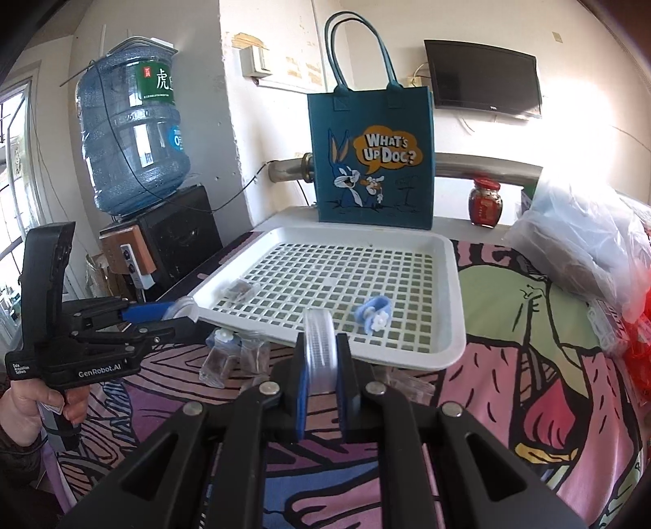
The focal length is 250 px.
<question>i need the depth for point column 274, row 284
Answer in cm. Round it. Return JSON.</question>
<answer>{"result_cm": 34}</answer>
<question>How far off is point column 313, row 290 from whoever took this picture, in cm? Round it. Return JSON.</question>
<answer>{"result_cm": 31}</answer>
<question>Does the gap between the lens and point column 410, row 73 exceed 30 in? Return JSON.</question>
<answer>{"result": true}</answer>
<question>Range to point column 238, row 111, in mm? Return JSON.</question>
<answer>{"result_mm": 480}</answer>
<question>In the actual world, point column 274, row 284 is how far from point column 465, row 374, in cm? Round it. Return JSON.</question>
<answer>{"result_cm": 26}</answer>
